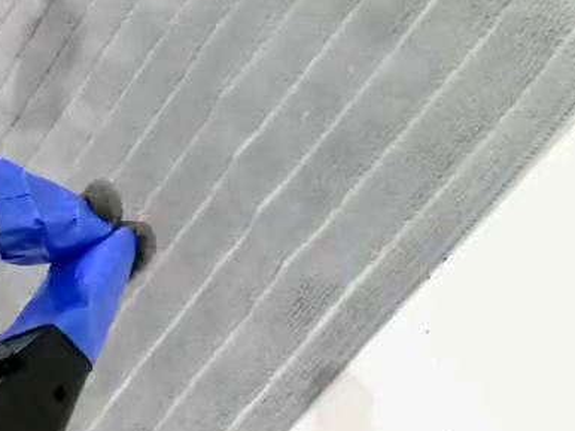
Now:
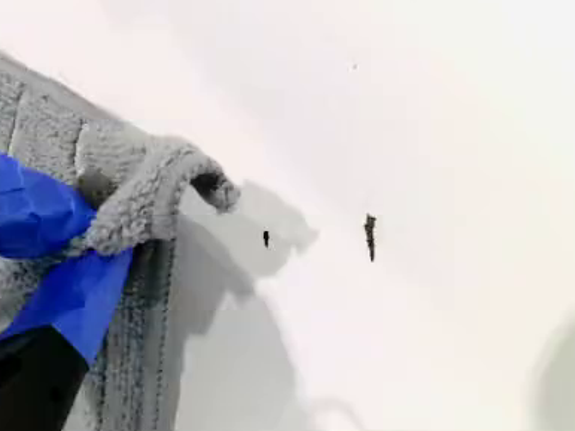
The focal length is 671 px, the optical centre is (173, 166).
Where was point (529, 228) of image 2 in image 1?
out of view
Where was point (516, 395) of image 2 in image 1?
out of view
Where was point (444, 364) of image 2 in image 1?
out of view
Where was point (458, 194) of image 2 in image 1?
out of view
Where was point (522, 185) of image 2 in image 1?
out of view
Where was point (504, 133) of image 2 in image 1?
out of view
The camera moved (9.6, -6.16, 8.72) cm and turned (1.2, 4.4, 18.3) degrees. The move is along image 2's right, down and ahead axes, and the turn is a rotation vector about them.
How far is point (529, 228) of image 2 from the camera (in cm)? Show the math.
Match in image 1: out of view, so can't triangulate
Estimated depth ≈ 12.6 cm
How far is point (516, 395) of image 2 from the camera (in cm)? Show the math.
Match in image 1: out of view, so can't triangulate
Estimated depth ≈ 12.9 cm
